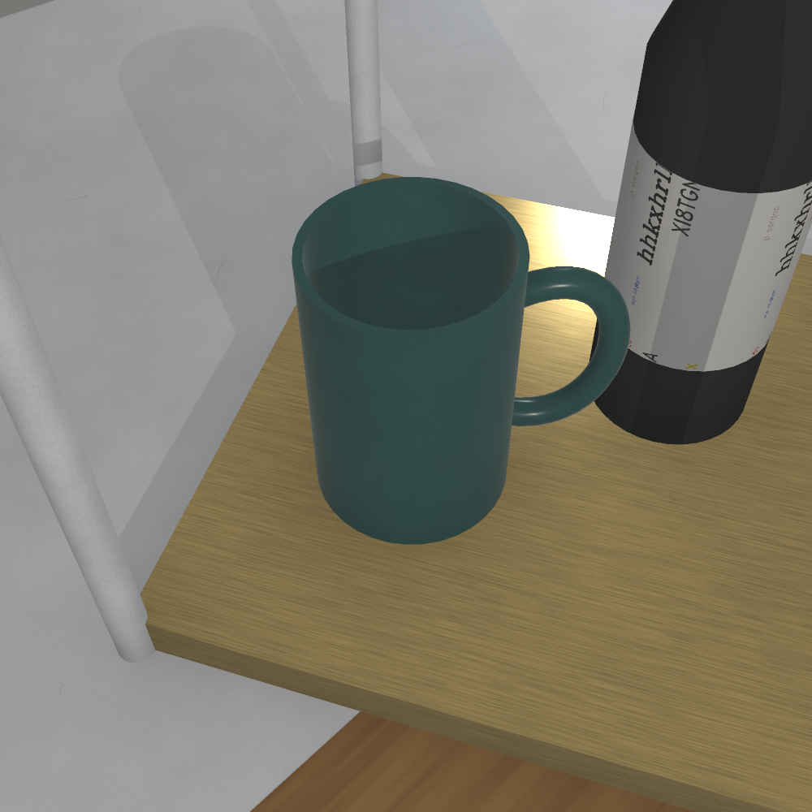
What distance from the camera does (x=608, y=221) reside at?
471 mm

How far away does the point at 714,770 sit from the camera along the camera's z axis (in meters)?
0.314

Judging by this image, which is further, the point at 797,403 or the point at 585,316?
the point at 585,316

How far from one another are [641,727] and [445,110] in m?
0.343

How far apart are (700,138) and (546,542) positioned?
14.2 centimetres

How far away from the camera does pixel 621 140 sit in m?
0.537

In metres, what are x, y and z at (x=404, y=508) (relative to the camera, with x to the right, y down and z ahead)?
(0.000, 0.033, 0.348)

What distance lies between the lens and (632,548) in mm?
363

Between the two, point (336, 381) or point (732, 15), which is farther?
point (336, 381)

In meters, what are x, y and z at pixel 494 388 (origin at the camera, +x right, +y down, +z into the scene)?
(0.026, -0.005, 0.319)

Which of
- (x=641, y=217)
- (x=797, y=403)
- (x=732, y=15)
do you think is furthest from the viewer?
(x=797, y=403)

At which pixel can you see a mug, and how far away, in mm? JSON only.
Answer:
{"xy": [430, 388], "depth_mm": 304}

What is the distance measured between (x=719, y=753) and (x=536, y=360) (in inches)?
6.40

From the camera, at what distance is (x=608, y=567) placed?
35.8cm

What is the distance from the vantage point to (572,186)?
0.514 m

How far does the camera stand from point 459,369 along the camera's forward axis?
30.1cm

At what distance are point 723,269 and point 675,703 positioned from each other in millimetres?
132

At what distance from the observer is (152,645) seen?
356 mm
